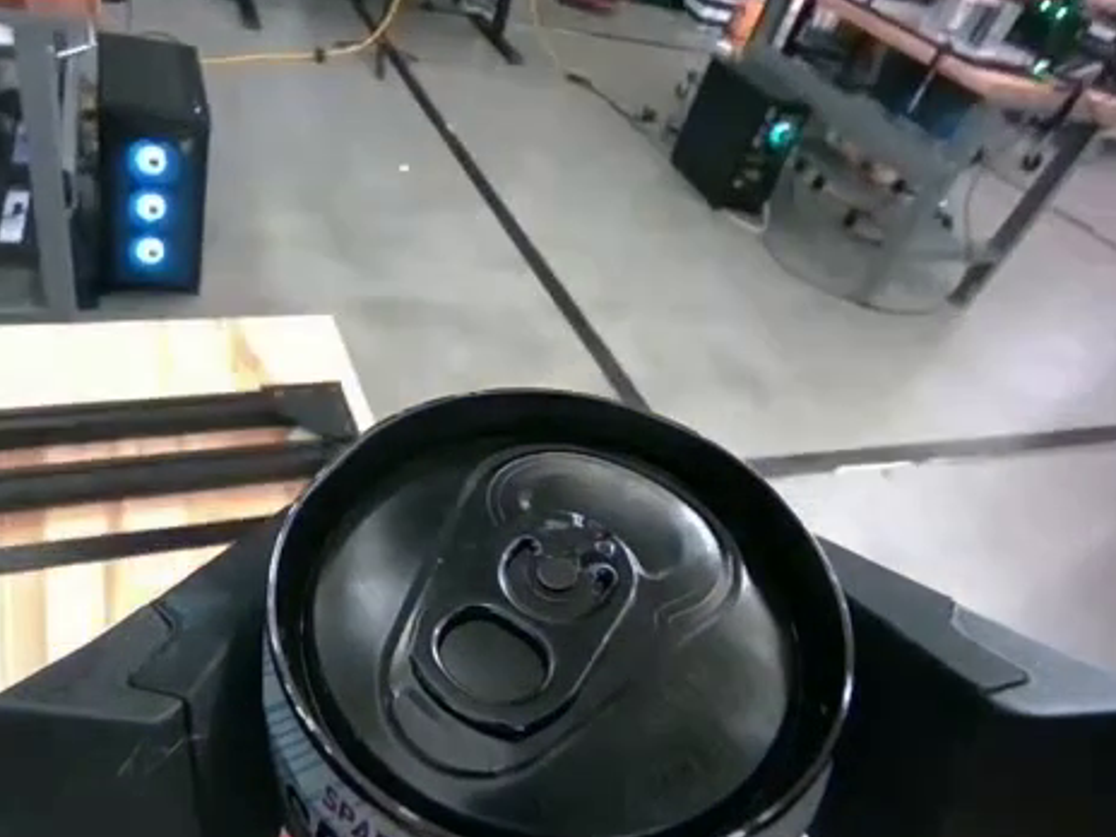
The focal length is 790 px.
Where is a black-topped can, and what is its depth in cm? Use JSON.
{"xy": [559, 674], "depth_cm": 7.2}
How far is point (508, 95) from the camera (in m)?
3.791
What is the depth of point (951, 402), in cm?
250.0
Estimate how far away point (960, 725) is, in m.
0.062
